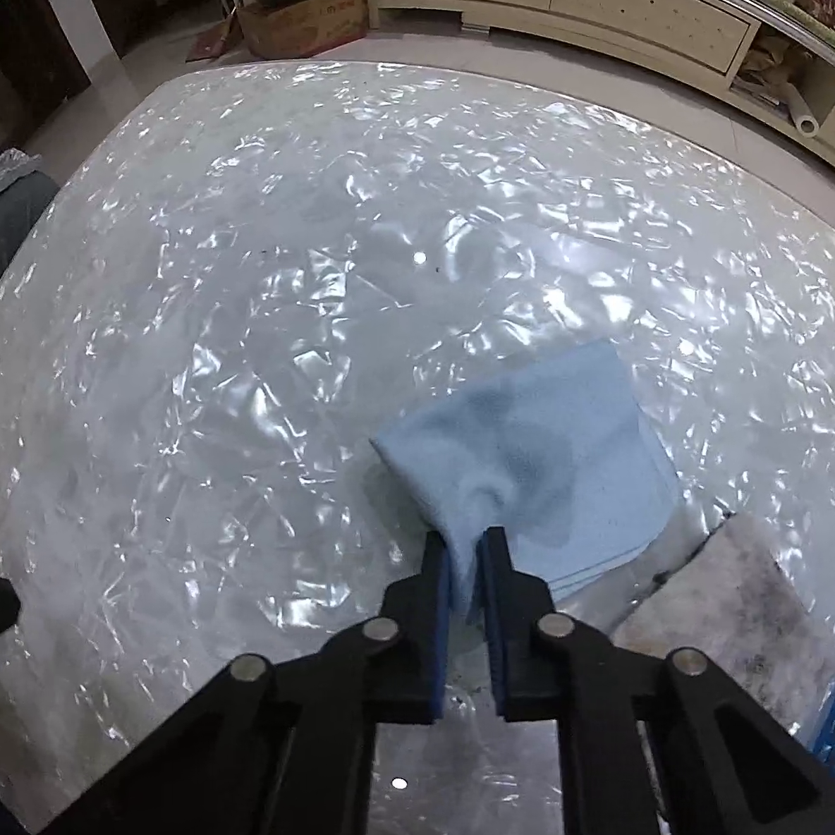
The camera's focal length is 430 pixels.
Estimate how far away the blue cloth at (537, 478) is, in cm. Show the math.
Real size ≈ 8.1 cm
Edges: (488, 378), (589, 584)
Apparent size = sqrt((589 - 488)^2 + (584 - 378)^2) = 229 px
Distance from the camera = focal length * real size / apparent size = 430 * 8.1 / 229 = 15.2 cm
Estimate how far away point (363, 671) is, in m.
0.068
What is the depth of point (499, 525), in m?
0.135
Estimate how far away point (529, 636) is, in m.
0.081
